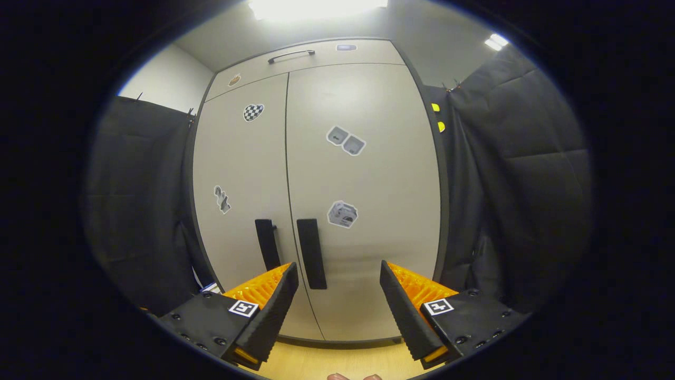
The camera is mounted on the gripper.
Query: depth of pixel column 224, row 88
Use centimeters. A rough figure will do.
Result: 27 cm
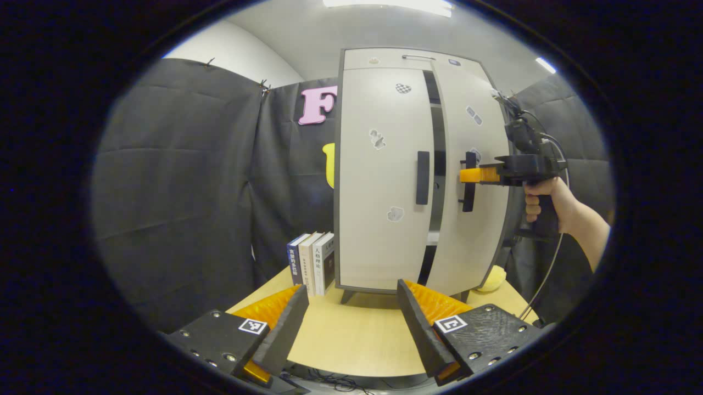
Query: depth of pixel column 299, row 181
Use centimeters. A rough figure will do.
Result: 104 cm
